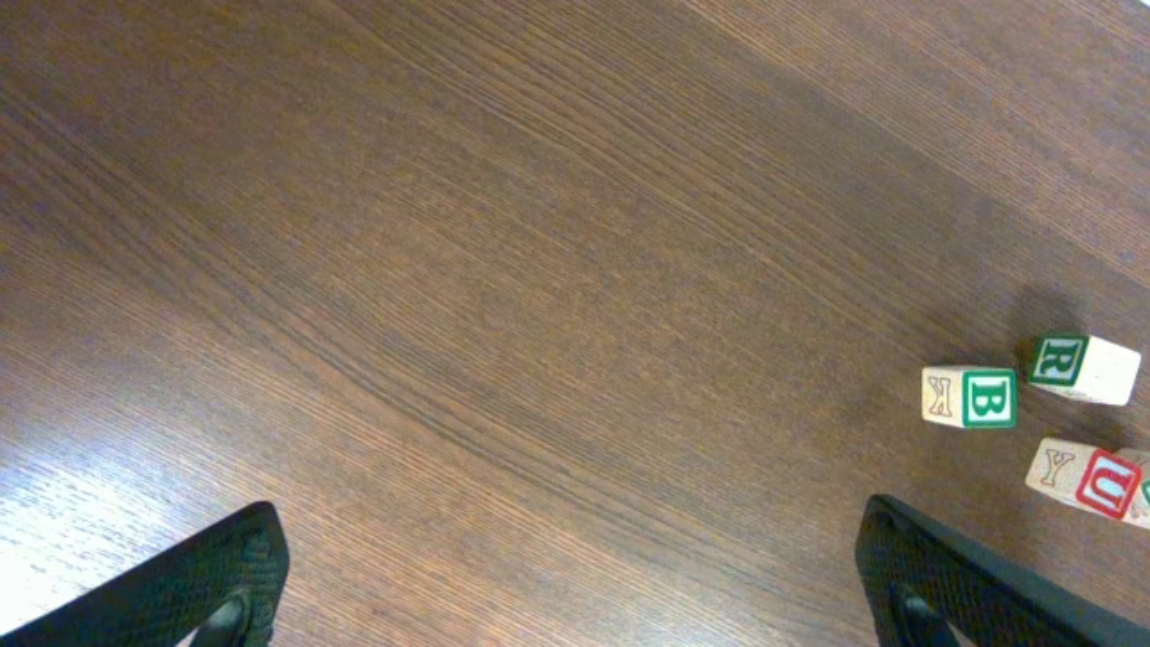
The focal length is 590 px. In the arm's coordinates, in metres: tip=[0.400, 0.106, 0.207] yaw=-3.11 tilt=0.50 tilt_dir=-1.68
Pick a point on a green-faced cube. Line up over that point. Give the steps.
Green-faced cube: pixel (1084, 369)
Going straight down, the gripper lands at: (543, 405)
Offset right in the picture ≈ 0.282 m
Offset up in the picture ≈ 0.021 m
Picture right, in the arm's axes = (cos(yaw), sin(yaw)) = (cos(-3.11), sin(-3.11)) = (-1.000, -0.032)
Picture up, in the arm's axes = (-sin(yaw), cos(yaw)) = (0.032, -1.000)
Move = offset right × picture right + offset up × picture up = 0.282 × (-1.000, -0.032) + 0.021 × (0.032, -1.000) = (-0.281, -0.030) m
Goal = tip + move = (0.400, 0.106) + (-0.281, -0.030) = (0.119, 0.076) m
Length of the move = √((-0.281)² + (-0.030)²) = 0.283 m
Already lined up (within 0.02 m)? 0.283 ≥ 0.02, so no
